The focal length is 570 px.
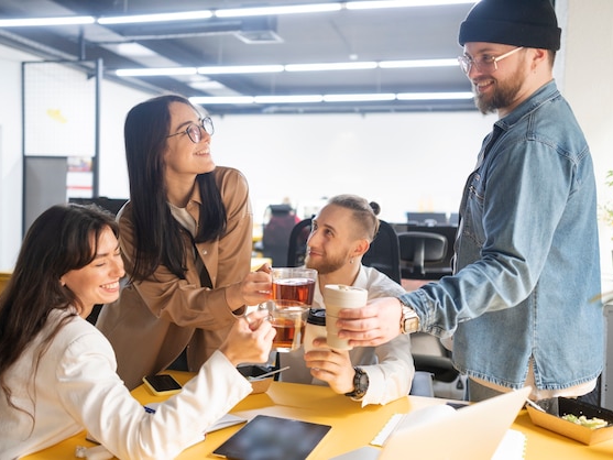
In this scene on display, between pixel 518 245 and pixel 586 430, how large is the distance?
466mm

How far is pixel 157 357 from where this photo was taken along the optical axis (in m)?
2.01

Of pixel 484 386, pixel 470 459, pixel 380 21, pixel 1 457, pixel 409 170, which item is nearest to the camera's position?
pixel 470 459

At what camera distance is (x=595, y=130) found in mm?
3544

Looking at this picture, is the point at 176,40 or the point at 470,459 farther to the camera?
the point at 176,40

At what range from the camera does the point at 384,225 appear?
2.64 meters

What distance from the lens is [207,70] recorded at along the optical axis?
8.72 m

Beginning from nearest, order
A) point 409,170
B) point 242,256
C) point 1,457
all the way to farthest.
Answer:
point 1,457 < point 242,256 < point 409,170

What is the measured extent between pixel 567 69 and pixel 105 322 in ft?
10.1

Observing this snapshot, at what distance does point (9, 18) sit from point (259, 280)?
6.44 meters

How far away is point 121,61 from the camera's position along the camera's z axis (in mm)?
10610

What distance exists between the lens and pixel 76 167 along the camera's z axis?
8329 millimetres

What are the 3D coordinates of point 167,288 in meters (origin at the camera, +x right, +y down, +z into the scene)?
(-0.46, 0.20, 1.90)

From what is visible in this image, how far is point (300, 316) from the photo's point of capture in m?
1.37

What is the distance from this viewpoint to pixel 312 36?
9.49 metres

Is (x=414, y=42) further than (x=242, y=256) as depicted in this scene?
Yes

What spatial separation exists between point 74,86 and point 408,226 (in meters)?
6.51

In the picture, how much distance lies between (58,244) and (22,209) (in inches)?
308

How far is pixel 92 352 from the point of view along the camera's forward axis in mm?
1306

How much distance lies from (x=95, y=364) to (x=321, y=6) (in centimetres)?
517

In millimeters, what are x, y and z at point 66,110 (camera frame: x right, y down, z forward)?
(-3930, -1956, 9317)

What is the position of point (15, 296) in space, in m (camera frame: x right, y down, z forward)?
(-0.75, 0.17, 1.48)

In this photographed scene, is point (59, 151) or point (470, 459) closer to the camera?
point (470, 459)
